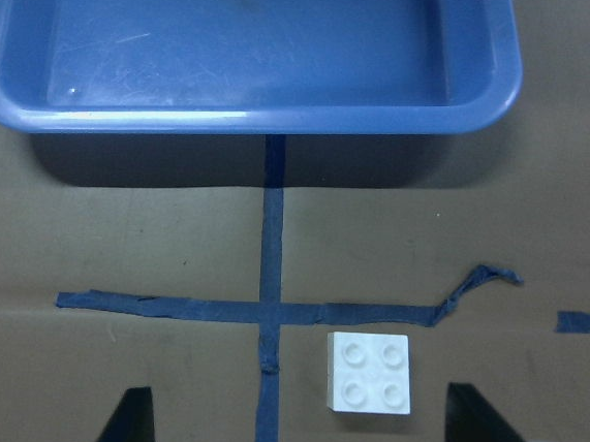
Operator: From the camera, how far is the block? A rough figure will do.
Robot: 20 cm
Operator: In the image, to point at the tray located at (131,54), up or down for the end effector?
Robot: Up
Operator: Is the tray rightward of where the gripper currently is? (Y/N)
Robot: N
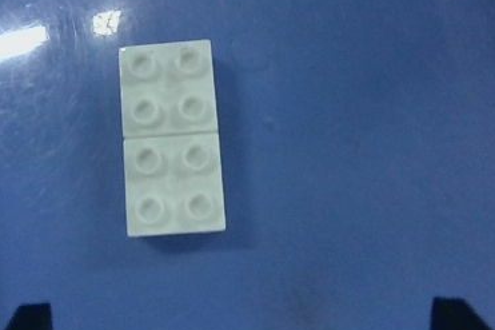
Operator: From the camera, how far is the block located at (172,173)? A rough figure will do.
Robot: 20 cm
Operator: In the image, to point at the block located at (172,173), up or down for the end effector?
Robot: Up
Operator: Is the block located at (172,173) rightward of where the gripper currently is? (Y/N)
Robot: N
